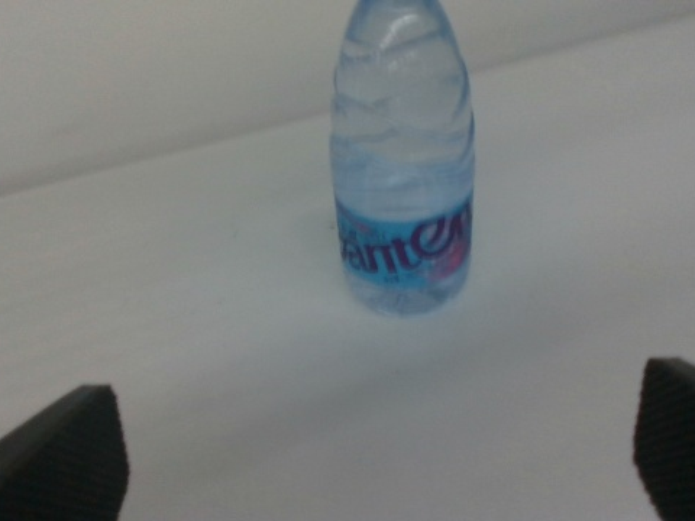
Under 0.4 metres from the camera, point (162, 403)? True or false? true
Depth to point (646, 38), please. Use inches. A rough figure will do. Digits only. 22
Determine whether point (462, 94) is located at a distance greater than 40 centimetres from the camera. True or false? false
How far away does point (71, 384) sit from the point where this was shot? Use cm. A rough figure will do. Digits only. 33
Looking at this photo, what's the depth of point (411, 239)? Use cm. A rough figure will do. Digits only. 29
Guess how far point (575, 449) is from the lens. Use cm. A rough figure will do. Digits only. 27
